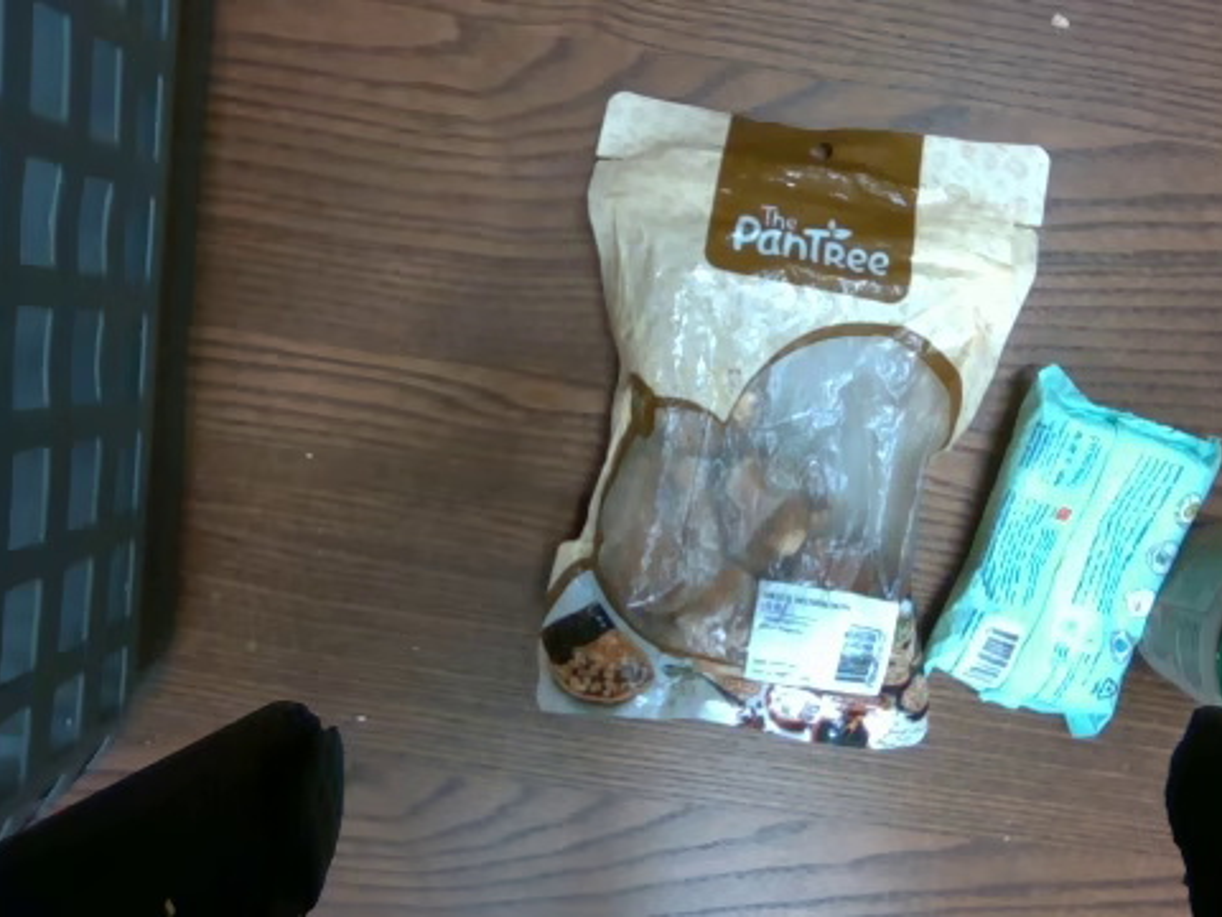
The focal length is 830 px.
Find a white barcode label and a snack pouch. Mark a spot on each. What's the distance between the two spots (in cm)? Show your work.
White barcode label: pixel (823, 632), depth ≈ 28.6 cm
Snack pouch: pixel (818, 253), depth ≈ 27.7 cm
Gap in the image plane ≈ 12.9 cm
Depth gap = 28.6 − 27.7 = 0.9 cm
Straight-line distance = √(gap in the image plane² + depth gap²) = √(12.9² + 0.9²) = 12.9 cm
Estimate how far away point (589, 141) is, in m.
0.298
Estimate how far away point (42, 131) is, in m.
0.199
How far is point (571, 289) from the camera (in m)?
0.305
